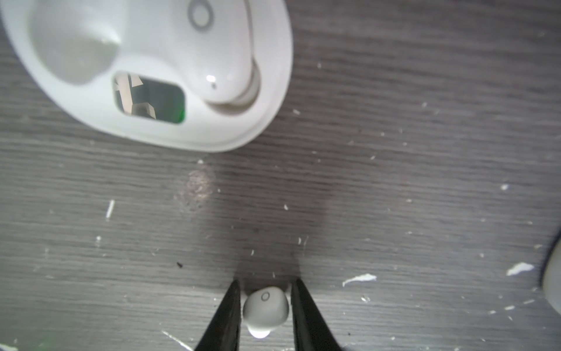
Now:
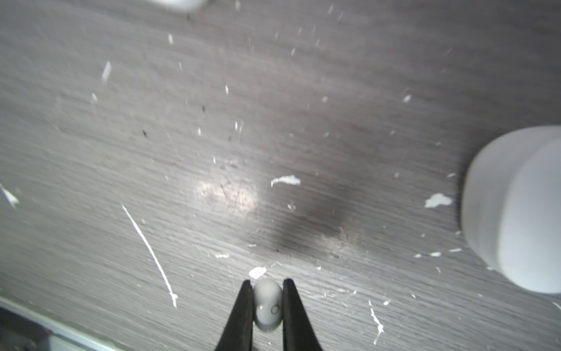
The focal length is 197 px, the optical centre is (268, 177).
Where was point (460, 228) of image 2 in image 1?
[540, 286]
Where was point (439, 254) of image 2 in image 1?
[513, 307]
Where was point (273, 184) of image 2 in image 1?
[344, 284]
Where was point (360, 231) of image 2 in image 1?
[437, 304]
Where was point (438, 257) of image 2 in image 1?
[511, 310]
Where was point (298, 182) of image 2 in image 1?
[374, 278]
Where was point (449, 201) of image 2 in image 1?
[531, 267]
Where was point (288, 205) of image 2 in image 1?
[362, 298]
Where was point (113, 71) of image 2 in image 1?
[120, 208]
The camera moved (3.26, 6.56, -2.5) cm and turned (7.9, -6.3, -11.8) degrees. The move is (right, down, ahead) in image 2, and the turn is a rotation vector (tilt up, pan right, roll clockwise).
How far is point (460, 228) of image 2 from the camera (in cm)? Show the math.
Match in image 1: (540, 286)
Lens distortion: small, but non-square pixels can throw off triangulation
Estimated depth ≈ 9.8 cm
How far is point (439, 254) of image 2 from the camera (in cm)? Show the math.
Match in image 1: (513, 307)
Lens distortion: small, but non-square pixels can throw off triangulation
Estimated depth ≈ 10.3 cm
